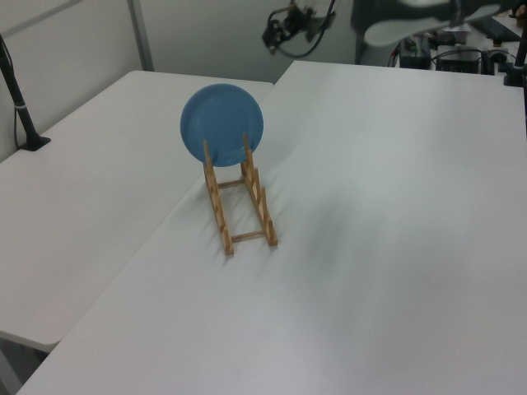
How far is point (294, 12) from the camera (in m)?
0.944
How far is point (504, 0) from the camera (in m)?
0.765
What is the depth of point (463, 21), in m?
0.805
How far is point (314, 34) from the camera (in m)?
1.067
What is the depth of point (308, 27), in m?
0.960
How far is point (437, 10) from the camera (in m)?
0.775
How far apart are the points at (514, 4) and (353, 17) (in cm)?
24.6
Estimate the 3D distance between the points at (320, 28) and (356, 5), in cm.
25.3
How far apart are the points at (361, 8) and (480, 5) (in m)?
0.178
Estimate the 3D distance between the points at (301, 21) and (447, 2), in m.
0.276
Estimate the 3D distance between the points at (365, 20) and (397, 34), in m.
0.057
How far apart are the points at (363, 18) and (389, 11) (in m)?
0.042
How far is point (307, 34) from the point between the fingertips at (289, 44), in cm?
4.6
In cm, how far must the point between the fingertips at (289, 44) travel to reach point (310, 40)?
4.7
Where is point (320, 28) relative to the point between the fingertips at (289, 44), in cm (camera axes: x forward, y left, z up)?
-2.8, -6.5, 2.5
